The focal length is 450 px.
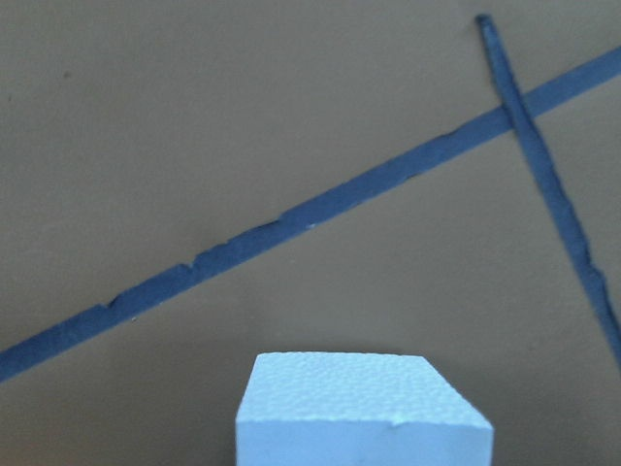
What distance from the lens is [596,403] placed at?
6.86 inches

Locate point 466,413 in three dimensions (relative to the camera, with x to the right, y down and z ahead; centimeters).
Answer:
(4.2, 4.8, 12.1)

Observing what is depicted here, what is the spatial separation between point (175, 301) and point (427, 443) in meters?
0.10

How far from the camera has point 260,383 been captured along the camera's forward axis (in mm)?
135

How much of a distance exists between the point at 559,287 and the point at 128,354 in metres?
0.16

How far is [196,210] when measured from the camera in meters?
0.16

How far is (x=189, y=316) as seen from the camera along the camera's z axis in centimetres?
16.3

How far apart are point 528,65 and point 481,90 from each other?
0.02m

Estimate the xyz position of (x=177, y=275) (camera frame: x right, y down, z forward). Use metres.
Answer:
(-0.048, 0.014, 0.163)

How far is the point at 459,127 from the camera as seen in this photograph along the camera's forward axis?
0.17m

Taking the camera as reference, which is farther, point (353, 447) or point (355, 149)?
point (355, 149)

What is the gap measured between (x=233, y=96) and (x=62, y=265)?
0.09 meters

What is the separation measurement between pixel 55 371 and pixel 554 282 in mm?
187

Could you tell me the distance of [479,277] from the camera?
0.558 feet

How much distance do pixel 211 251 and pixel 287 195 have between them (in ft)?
0.11

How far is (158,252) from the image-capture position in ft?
0.53

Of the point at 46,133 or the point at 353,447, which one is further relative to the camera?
the point at 46,133

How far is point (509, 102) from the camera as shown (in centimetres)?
17.0

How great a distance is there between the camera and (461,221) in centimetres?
16.9

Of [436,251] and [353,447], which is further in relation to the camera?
[436,251]

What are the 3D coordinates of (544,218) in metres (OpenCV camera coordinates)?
(0.089, -0.006, 0.172)
